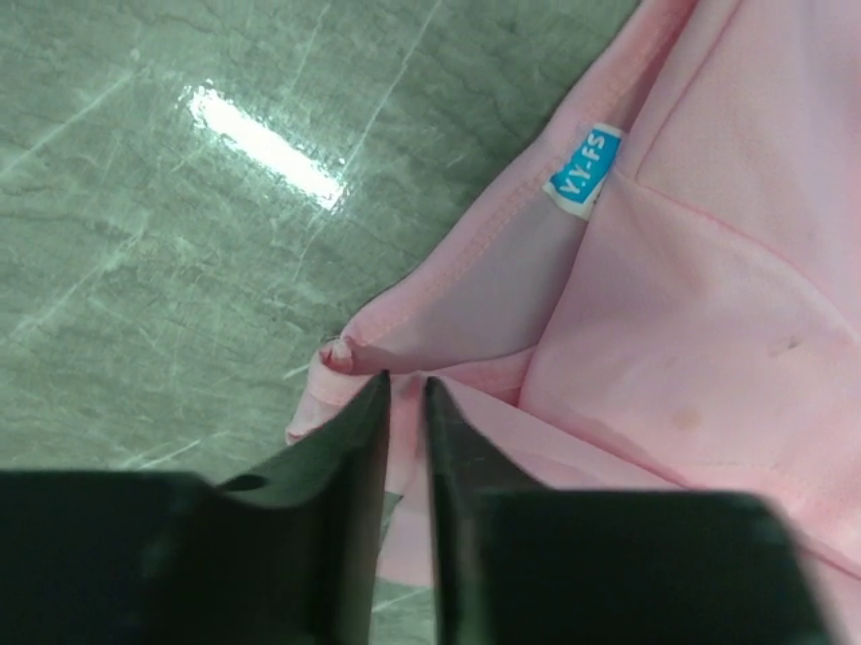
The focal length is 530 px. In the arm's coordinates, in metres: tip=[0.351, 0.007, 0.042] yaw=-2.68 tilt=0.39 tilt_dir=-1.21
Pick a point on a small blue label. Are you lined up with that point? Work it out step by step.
Small blue label: pixel (575, 187)
Spot straight below the gripper: (408, 337)
Error right in the picture ~ 0.047 m
Error up in the picture ~ 0.052 m
Picture right, in the arm's axes = (cos(yaw), sin(yaw)) = (cos(-2.68), sin(-2.68)) = (-0.895, -0.445)
Picture up, in the arm's axes = (-sin(yaw), cos(yaw)) = (0.445, -0.895)
Move = error right * picture right + error up * picture up = 0.047 * (-0.895, -0.445) + 0.052 * (0.445, -0.895) = (-0.019, -0.067) m
Goal = tip + move = (0.351, 0.007) + (-0.019, -0.067) = (0.332, -0.060) m
Distance to move = sqrt((-0.019)**2 + (-0.067)**2) = 0.070 m
Lined up (within 0.02 m)? 0.070 >= 0.02, so no
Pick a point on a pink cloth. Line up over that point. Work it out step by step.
Pink cloth: pixel (670, 346)
Spot straight below the gripper: (408, 337)
Error right in the picture ~ 0.084 m
Error up in the picture ~ 0.001 m
Picture right, in the arm's axes = (cos(yaw), sin(yaw)) = (cos(-2.68), sin(-2.68)) = (-0.895, -0.445)
Picture up, in the arm's axes = (-sin(yaw), cos(yaw)) = (0.445, -0.895)
Move = error right * picture right + error up * picture up = 0.084 * (-0.895, -0.445) + 0.001 * (0.445, -0.895) = (-0.075, -0.038) m
Goal = tip + move = (0.351, 0.007) + (-0.075, -0.038) = (0.276, -0.031) m
Distance to move = sqrt((-0.075)**2 + (-0.038)**2) = 0.084 m
Lined up before the move (within 0.02 m)? 0.084 >= 0.02, so no
